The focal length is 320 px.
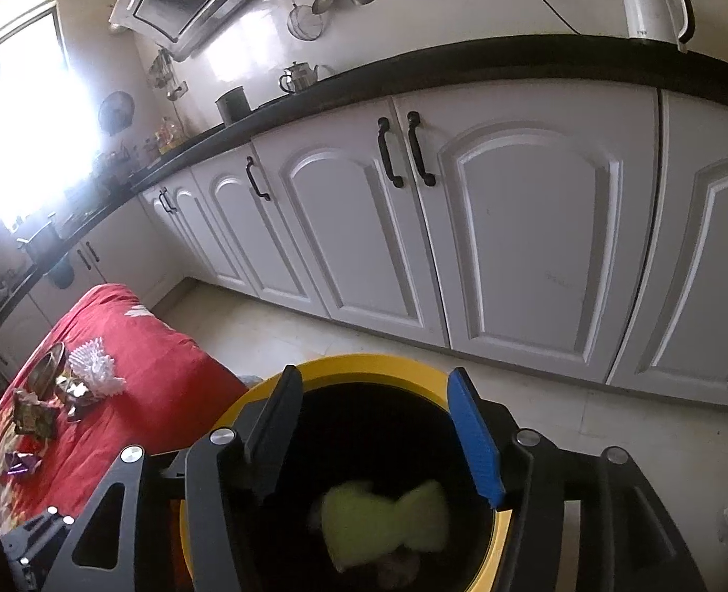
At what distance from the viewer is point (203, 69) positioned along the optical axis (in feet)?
4.215

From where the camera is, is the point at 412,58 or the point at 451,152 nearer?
the point at 412,58

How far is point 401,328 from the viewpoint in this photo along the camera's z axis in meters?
0.838

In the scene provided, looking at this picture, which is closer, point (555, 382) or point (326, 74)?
point (555, 382)

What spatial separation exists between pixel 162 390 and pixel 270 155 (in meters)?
0.580

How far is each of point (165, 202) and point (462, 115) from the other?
4.374 feet

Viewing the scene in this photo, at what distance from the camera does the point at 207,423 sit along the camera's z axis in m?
0.260

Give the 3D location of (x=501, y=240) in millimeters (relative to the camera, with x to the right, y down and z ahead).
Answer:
(228, -93, 497)

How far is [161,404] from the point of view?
0.246 m

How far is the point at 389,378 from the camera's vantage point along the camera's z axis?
27.2 cm

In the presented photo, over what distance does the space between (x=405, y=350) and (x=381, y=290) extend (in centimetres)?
22.9

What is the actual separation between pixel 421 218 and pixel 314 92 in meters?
0.301

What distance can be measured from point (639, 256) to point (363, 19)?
3.480 feet

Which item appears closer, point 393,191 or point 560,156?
point 560,156

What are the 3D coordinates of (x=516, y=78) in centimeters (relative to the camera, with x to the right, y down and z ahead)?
(19.0, -27.7, 30.5)

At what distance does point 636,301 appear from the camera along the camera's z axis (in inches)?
15.58

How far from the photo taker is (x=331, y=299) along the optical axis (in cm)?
92.9

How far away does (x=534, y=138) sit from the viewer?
0.354 meters

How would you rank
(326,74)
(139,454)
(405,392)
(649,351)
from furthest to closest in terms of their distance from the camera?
(326,74) > (649,351) > (405,392) > (139,454)

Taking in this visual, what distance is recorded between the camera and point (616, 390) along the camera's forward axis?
55.4 centimetres

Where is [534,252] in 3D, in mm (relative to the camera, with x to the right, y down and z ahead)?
(280, -72, 474)

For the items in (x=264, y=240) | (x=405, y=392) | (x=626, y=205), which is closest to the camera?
(x=405, y=392)

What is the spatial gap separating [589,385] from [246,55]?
177.3 centimetres
